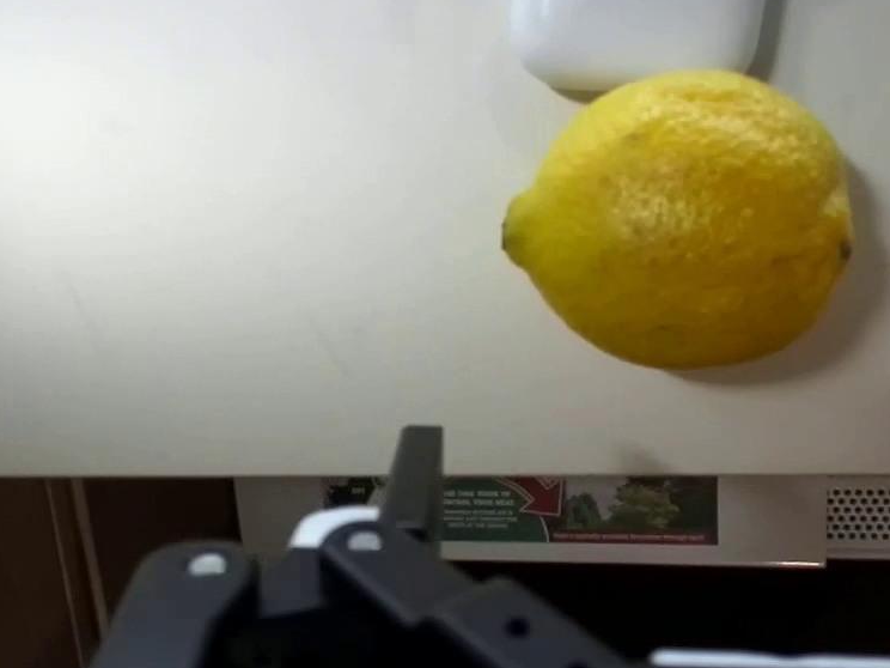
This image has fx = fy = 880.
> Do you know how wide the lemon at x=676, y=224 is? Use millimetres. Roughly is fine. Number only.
67
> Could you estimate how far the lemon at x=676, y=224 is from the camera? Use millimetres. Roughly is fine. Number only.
176
